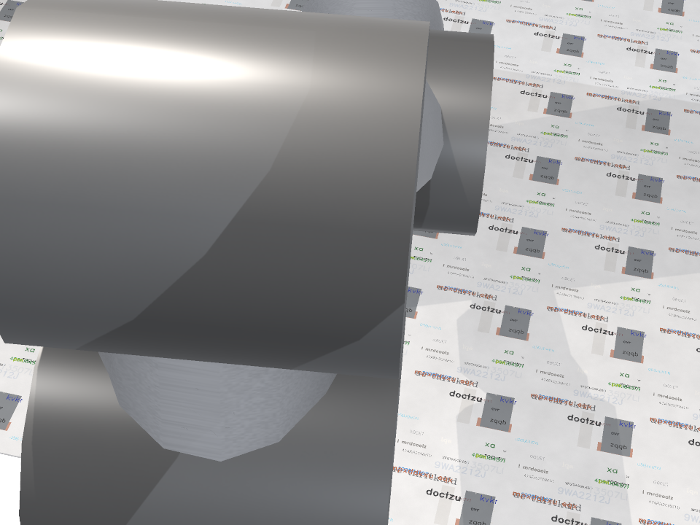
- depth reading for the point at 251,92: 34.7 cm
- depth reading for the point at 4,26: 220.5 cm
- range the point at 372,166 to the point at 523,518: 132.4 cm
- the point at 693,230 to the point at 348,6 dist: 133.4 cm
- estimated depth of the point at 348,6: 69.3 cm
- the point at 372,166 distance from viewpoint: 34.0 cm
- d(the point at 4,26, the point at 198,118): 196.2 cm
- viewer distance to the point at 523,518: 160.8 cm
